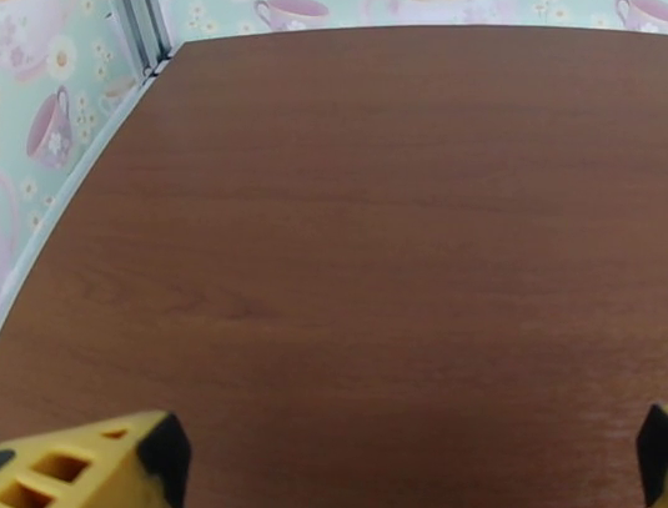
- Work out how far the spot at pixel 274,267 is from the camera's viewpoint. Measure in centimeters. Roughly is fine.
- That's 25 centimeters.
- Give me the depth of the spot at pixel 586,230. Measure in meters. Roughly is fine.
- Looks like 0.23 meters.
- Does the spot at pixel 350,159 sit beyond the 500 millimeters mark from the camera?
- No
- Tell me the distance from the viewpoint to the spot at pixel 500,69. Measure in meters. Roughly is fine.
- Estimated at 0.33 meters.
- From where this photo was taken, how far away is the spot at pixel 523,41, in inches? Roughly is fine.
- Somewhere near 14 inches.
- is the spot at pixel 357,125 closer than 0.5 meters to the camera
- Yes
